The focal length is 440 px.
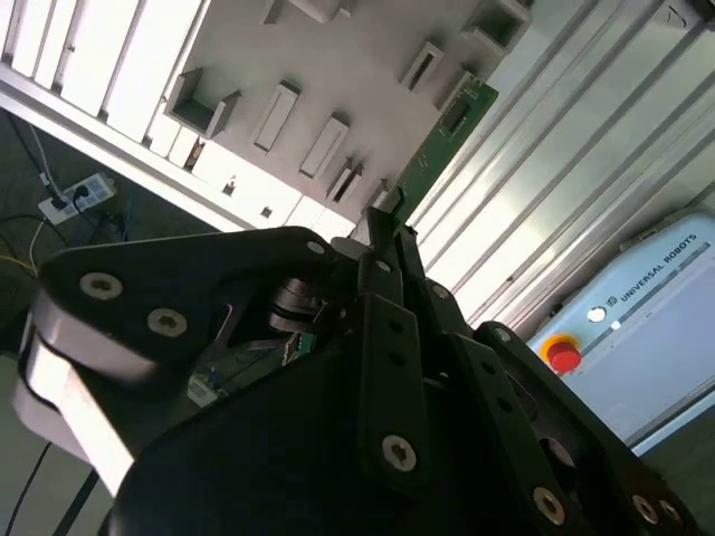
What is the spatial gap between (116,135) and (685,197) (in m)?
0.507

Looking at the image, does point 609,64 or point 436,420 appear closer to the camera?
point 436,420

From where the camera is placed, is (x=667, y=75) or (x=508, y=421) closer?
(x=508, y=421)

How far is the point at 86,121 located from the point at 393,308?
0.387 m

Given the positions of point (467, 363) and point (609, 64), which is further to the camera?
point (609, 64)

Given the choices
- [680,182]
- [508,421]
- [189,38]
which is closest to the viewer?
[508,421]

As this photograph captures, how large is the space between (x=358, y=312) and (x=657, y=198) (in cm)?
41.2

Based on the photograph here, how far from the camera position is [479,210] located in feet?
1.334

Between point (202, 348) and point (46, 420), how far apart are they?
34 mm

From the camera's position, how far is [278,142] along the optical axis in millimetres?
370

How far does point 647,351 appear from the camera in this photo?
44.3 cm

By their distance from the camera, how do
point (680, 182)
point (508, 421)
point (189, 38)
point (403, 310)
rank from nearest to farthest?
point (508, 421)
point (403, 310)
point (189, 38)
point (680, 182)

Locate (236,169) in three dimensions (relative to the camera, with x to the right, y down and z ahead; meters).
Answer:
(-0.106, -0.086, 0.393)

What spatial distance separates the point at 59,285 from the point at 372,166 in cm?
32.9

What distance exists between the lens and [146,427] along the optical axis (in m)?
0.066

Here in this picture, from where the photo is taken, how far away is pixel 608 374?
45.8 centimetres

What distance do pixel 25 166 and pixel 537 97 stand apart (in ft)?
4.629

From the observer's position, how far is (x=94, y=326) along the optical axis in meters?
0.065

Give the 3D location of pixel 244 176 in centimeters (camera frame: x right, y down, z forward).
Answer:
(-10.0, -8.0, 39.7)

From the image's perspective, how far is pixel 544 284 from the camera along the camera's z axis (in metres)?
0.444

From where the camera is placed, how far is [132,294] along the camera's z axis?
0.073 meters

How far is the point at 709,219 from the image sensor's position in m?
0.368

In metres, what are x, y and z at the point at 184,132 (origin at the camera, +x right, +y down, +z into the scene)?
(-0.147, -0.114, 0.377)
